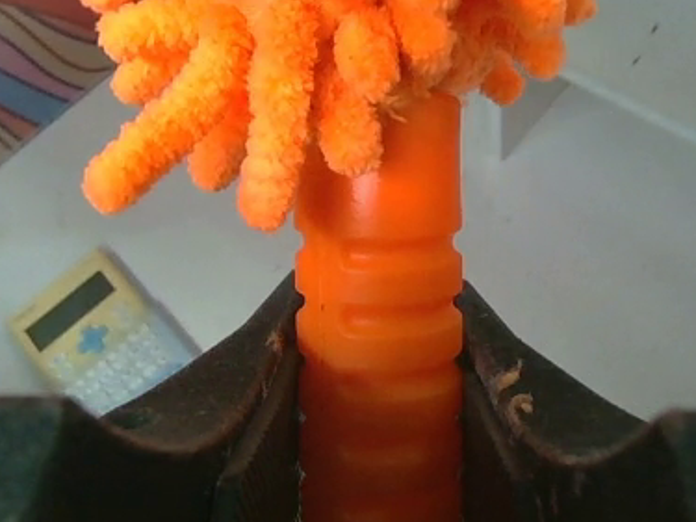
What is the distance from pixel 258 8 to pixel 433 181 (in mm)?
33

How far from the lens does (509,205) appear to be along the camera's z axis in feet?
1.58

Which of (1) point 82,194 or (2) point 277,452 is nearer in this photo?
(2) point 277,452

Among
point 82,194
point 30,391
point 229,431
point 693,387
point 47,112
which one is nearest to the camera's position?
point 229,431

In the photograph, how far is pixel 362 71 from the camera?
3.24 inches

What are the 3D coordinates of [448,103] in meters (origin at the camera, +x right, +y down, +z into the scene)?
(0.014, -0.022, 0.101)

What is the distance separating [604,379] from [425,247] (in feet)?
1.15

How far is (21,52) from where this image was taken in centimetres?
61.0

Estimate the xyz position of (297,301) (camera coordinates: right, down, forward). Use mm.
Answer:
(-8, 6, 121)

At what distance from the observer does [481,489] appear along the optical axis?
83 mm

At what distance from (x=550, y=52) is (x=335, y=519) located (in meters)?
0.07

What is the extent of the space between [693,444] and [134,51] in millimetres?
80

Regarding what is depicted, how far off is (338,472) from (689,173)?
0.43 m

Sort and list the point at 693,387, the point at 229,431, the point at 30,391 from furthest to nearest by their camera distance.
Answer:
the point at 30,391 → the point at 693,387 → the point at 229,431

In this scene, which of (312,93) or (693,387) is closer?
(312,93)

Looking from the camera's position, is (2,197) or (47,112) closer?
(2,197)

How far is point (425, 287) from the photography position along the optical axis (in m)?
0.10

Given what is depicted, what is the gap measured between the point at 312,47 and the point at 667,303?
400 mm

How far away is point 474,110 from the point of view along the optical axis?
521mm

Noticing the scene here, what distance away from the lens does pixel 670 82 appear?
14.01 inches

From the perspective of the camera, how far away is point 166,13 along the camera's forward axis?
90 millimetres

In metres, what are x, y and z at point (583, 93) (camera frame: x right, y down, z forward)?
(0.169, -0.120, 0.511)

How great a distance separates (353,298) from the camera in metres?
0.10
